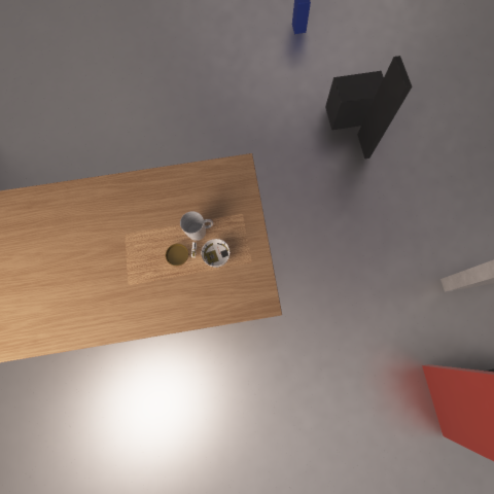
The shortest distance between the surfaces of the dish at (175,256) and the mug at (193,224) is 3.6 cm.
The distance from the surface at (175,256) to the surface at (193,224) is 14.1 cm.
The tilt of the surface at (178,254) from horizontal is 0°.
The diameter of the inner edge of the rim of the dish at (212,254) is 10.1 cm.
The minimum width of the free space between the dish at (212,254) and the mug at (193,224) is 3.4 cm.
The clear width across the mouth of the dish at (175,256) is 8.1 cm.
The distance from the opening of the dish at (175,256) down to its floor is 1.5 cm.
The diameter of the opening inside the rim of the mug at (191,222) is 8.1 cm.
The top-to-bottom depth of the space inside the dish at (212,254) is 4.1 cm.
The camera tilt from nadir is 17°.
